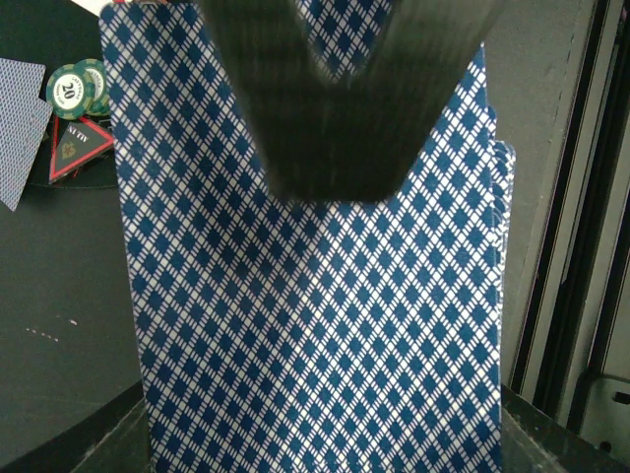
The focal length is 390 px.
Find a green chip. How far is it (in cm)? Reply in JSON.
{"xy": [71, 84], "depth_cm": 27.8}
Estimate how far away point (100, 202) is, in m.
0.295
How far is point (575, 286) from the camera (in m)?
0.248
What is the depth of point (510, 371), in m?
0.253
